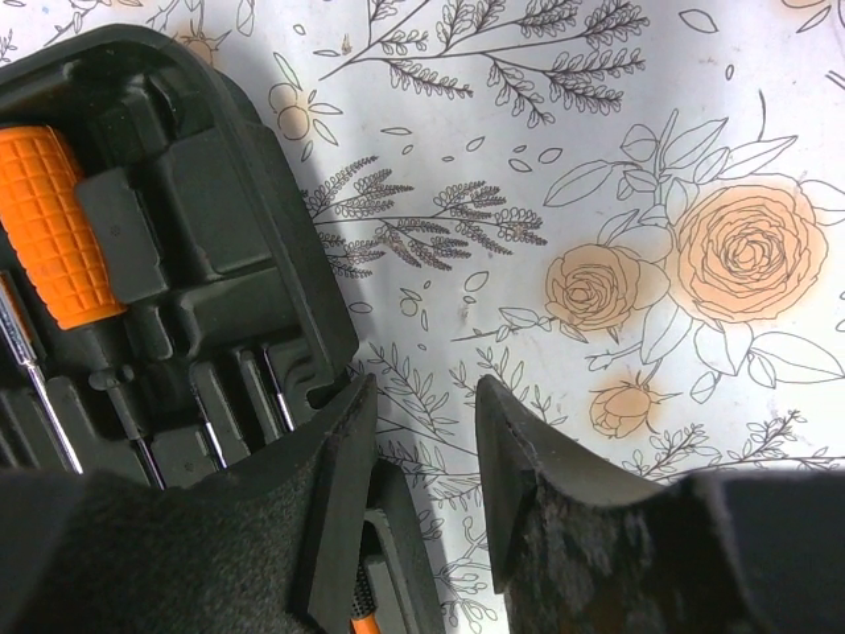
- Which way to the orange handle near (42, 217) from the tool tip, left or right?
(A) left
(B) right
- (A)
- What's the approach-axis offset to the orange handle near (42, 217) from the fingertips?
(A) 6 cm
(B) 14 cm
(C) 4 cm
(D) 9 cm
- (C)
